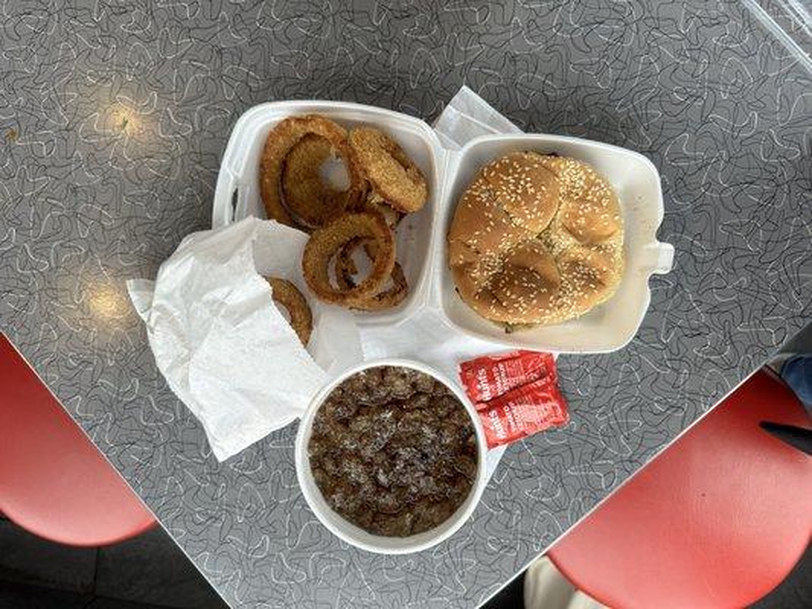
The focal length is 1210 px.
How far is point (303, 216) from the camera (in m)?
0.828
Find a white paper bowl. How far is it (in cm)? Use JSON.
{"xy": [355, 530], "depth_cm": 78.7}
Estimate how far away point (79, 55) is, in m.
0.849
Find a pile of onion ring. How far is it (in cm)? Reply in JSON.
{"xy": [345, 207], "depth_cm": 81.6}
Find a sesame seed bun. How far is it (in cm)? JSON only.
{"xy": [537, 239], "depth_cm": 79.3}
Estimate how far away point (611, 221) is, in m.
0.786
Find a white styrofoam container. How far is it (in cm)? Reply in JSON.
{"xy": [441, 210], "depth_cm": 79.8}
